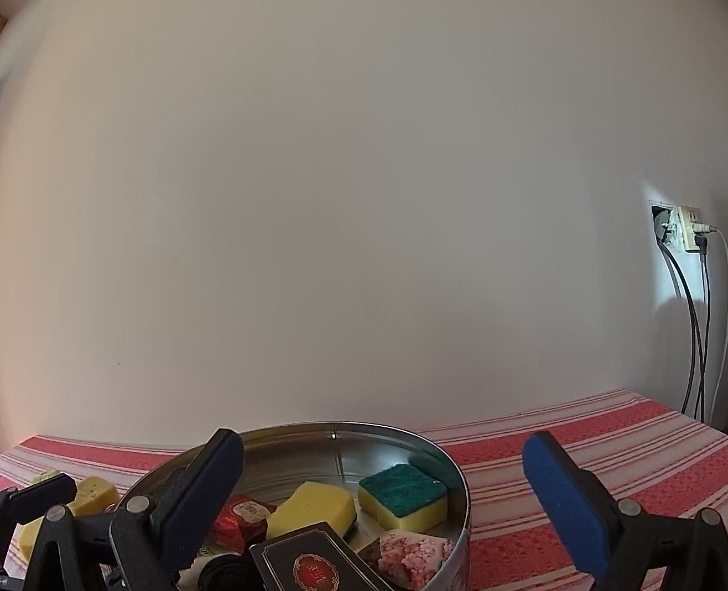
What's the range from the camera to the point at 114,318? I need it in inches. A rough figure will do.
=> 15 inches
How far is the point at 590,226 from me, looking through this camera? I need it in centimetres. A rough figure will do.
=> 38 centimetres
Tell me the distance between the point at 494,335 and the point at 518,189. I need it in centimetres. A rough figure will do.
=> 18 centimetres
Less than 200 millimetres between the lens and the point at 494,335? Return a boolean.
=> false
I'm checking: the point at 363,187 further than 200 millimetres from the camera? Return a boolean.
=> true
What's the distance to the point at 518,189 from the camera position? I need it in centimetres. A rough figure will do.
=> 37 centimetres
